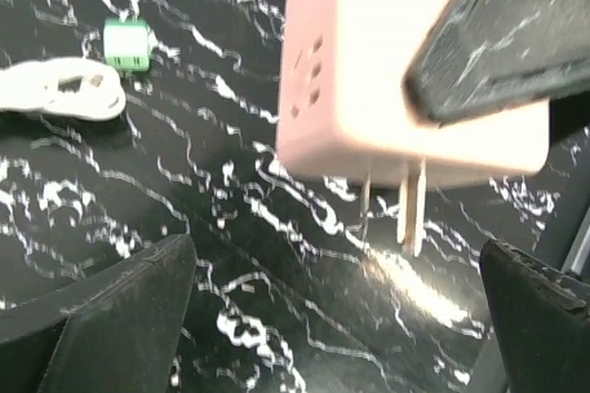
Input: how far forward along the gripper's pointing direction is the pale pink cube-shaped plug adapter relative to the finger tips
[centimeters]
Output: 1.5 cm
Input: From the jaws, how far left or right is the pale pink cube-shaped plug adapter? [centimeters]
Output: 0.6 cm to the right
